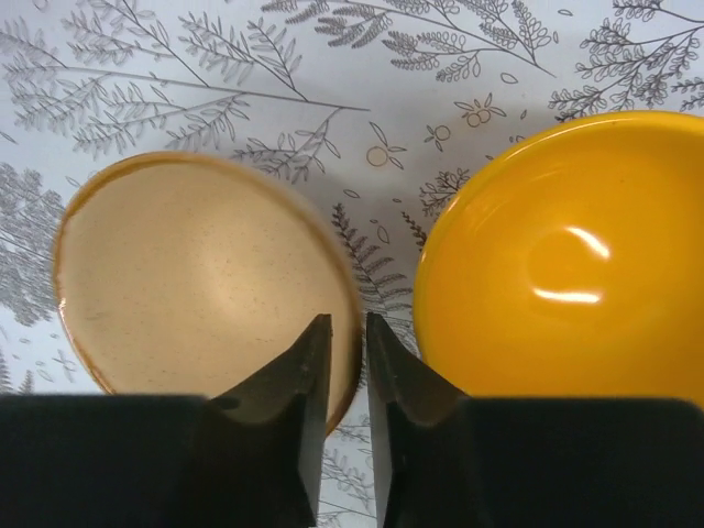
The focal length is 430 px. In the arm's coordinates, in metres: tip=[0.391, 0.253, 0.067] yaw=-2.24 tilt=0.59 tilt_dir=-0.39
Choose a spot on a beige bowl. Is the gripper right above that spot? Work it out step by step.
Beige bowl: at (194, 266)
Where the gripper would land: (349, 323)
Error right in the picture ~ -0.062 m
Error up in the picture ~ 0.014 m
Picture right, in the arm's axes = (cos(yaw), sin(yaw)) = (cos(-2.24), sin(-2.24)) = (-0.620, -0.784)
Picture up, in the arm's axes = (-sin(yaw), cos(yaw)) = (0.784, -0.620)
Move = error right * picture right + error up * picture up = -0.062 * (-0.620, -0.784) + 0.014 * (0.784, -0.620) = (0.049, 0.040) m
New position = tip + move = (0.391, 0.253) + (0.049, 0.040) = (0.440, 0.293) m
Distance to move = sqrt(0.049**2 + 0.040**2) = 0.063 m
Lined up (within 0.02 m)? 0.063 >= 0.02, so no
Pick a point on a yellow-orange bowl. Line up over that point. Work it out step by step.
Yellow-orange bowl: at (561, 277)
Where the gripper would land: (349, 323)
Error right in the picture ~ 0.075 m
Error up in the picture ~ 0.011 m
Picture right, in the arm's axes = (cos(yaw), sin(yaw)) = (cos(-2.24), sin(-2.24)) = (-0.620, -0.784)
Picture up, in the arm's axes = (-sin(yaw), cos(yaw)) = (0.784, -0.620)
Move = error right * picture right + error up * picture up = 0.075 * (-0.620, -0.784) + 0.011 * (0.784, -0.620) = (-0.038, -0.066) m
New position = tip + move = (0.391, 0.253) + (-0.038, -0.066) = (0.353, 0.187) m
Distance to move = sqrt((-0.038)**2 + (-0.066)**2) = 0.076 m
Lined up to begin with (within 0.02 m)? 0.076 >= 0.02, so no
